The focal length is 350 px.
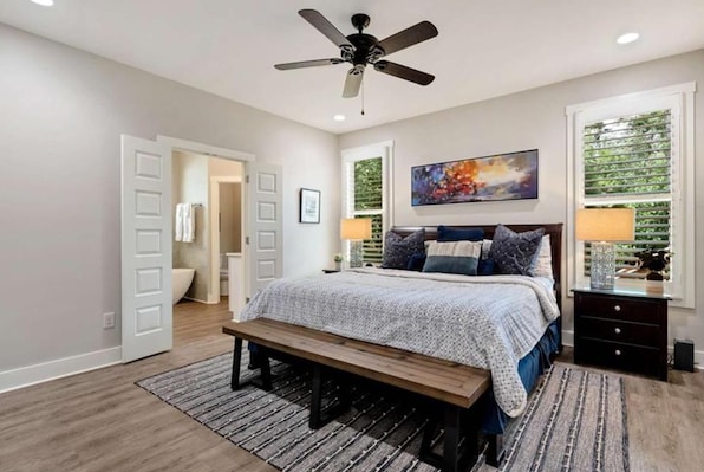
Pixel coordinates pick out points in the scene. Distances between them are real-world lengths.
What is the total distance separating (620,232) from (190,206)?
6.06m

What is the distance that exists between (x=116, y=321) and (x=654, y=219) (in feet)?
16.5

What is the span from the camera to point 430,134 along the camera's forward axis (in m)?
4.66

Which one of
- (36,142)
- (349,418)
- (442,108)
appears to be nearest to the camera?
(349,418)

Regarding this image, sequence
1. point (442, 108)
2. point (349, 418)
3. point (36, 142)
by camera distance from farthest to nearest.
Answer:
point (442, 108) > point (36, 142) > point (349, 418)

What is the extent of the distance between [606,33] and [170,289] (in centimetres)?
449

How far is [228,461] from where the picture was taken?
1.84 metres

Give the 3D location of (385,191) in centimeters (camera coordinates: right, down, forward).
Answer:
(49, -65, 510)

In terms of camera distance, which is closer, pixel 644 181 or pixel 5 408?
pixel 5 408

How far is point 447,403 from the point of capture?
63.9 inches

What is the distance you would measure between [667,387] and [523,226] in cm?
178

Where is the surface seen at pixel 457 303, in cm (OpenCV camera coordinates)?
(62, 39, 207)

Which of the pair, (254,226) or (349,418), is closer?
(349,418)

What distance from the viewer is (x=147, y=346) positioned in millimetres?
3437

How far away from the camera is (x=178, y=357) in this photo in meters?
3.40

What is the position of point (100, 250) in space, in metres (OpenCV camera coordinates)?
(-2.25, 0.12, 3.23)

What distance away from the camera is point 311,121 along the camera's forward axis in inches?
198

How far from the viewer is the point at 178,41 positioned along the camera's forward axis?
294 centimetres

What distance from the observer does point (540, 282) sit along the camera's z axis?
9.62 feet

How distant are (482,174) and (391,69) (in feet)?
7.05

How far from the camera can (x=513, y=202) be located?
157 inches

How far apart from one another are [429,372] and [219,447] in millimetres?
1216

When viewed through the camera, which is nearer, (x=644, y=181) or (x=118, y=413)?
(x=118, y=413)
